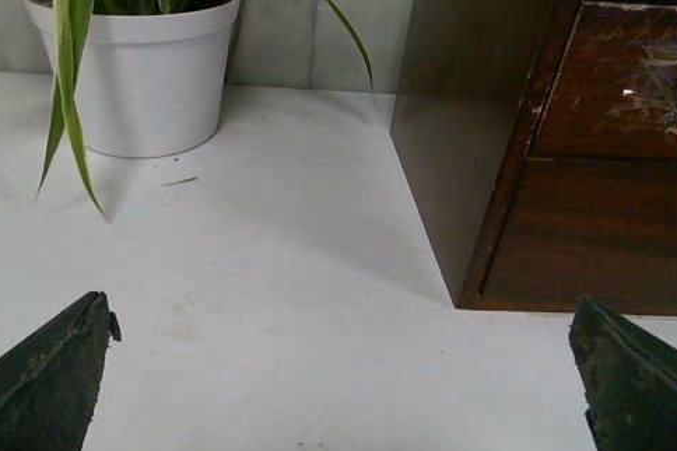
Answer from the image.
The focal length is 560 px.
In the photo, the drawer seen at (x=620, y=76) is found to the right of the gripper.
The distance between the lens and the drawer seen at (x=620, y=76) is 26.6cm.
